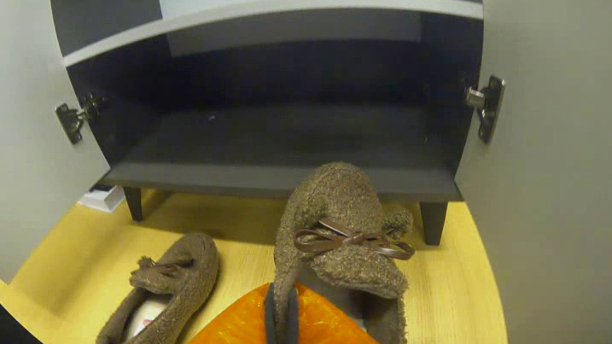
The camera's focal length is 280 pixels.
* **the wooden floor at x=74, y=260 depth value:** 0.31 meters
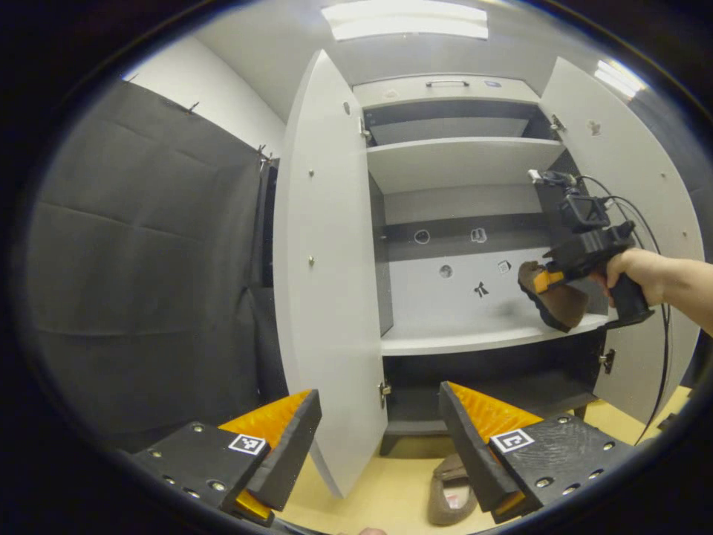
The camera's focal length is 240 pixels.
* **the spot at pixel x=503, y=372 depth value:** 0.49 meters
